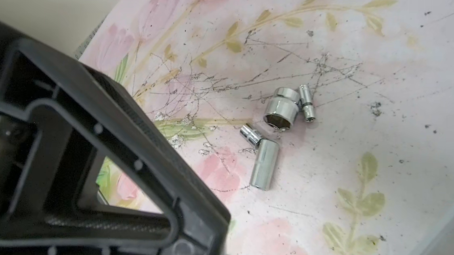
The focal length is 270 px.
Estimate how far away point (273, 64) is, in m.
0.327
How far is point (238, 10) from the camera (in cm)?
38.7
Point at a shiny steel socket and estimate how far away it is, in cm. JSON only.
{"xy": [263, 170], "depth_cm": 27.1}
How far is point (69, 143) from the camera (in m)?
0.094
